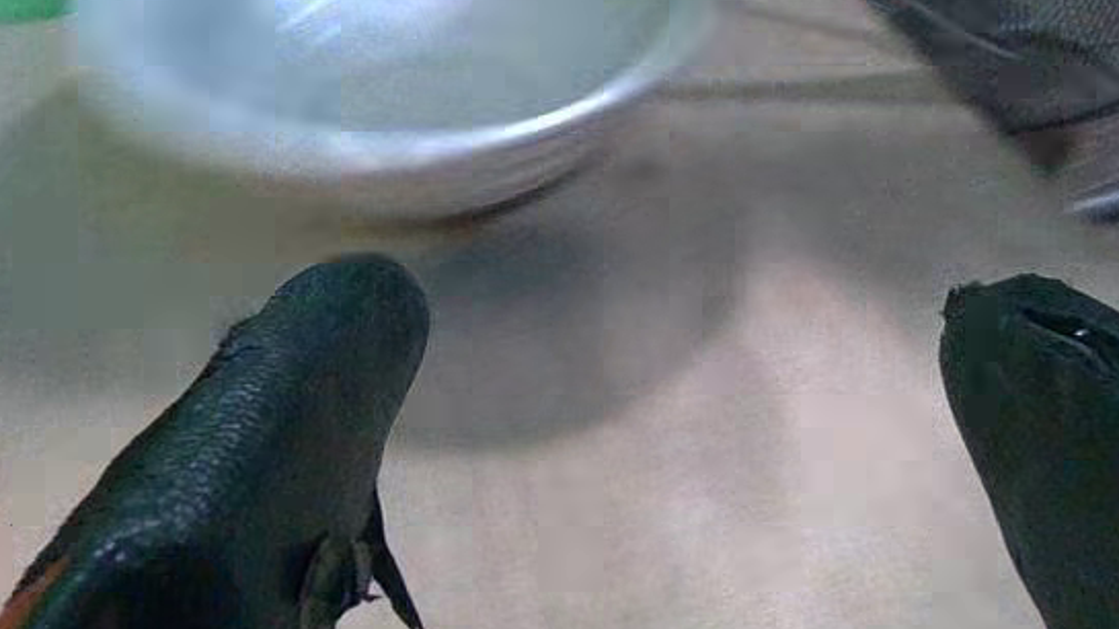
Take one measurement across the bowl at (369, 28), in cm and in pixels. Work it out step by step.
True size ≈ 15.8 cm
Endpoints: (70, 28), (705, 28)
Size in pixels = 705 - 70 = 635 px
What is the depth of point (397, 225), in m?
0.238
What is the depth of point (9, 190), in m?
0.252
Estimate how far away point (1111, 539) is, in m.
0.070
